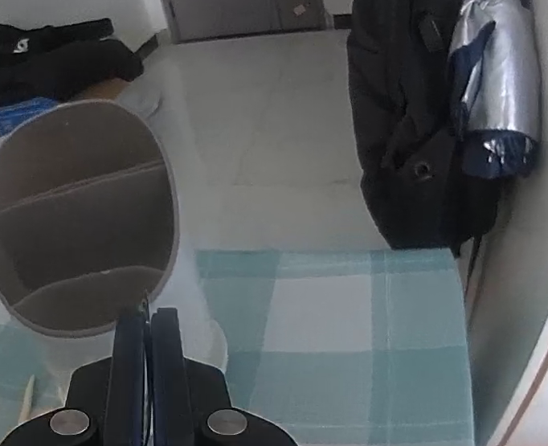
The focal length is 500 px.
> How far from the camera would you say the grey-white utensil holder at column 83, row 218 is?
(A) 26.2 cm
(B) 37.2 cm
(A) 26.2 cm
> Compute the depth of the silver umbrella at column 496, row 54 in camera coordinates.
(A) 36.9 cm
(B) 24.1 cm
(A) 36.9 cm
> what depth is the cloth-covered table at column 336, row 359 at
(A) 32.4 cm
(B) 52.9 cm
(A) 32.4 cm
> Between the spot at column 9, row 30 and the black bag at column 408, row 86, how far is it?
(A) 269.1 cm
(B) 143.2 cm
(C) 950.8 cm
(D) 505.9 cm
(B) 143.2 cm
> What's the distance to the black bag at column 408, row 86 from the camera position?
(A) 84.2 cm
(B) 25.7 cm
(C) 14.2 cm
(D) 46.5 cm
(D) 46.5 cm
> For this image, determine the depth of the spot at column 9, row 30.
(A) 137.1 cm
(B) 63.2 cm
(A) 137.1 cm
